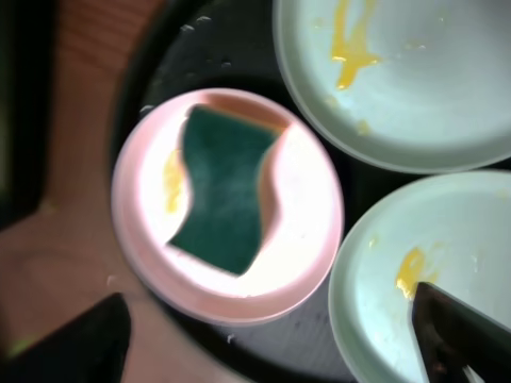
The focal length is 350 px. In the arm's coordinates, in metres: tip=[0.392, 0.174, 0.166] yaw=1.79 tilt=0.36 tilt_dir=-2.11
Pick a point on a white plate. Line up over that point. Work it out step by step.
White plate: pixel (506, 232)
Where the gripper would land: (321, 198)
Offset right in the image ≈ 0.120 m
Offset up in the image ≈ -0.015 m
Image right, in the arm's axes = (cos(yaw), sin(yaw)) = (cos(1.79), sin(1.79)) = (-0.217, 0.976)
Image up, in the arm's axes = (-sin(yaw), cos(yaw)) = (-0.976, -0.217)
Move = offset right × image right + offset up × image up = 0.120 × (-0.217, 0.976) + (-0.015) × (-0.976, -0.217) = (-0.011, 0.120) m
Goal = tip + move = (0.392, 0.174) + (-0.011, 0.120) = (0.381, 0.294) m
Distance to move = √((-0.011)² + 0.120²) = 0.121 m
Already lined up (within 0.02 m)? 0.121 ≥ 0.02, so no
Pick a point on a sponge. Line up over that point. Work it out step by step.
Sponge: pixel (227, 143)
Where the gripper would land: (321, 198)
Offset right in the image ≈ -0.062 m
Offset up in the image ≈ 0.039 m
Image right, in the arm's axes = (cos(yaw), sin(yaw)) = (cos(1.79), sin(1.79)) = (-0.217, 0.976)
Image up, in the arm's axes = (-sin(yaw), cos(yaw)) = (-0.976, -0.217)
Move = offset right × image right + offset up × image up = -0.062 × (-0.217, 0.976) + 0.039 × (-0.976, -0.217) = (-0.025, -0.069) m
Goal = tip + move = (0.392, 0.174) + (-0.025, -0.069) = (0.367, 0.105) m
Distance to move = √((-0.025)² + (-0.069)²) = 0.073 m
Already lined up (within 0.02 m)? 0.073 ≥ 0.02, so no
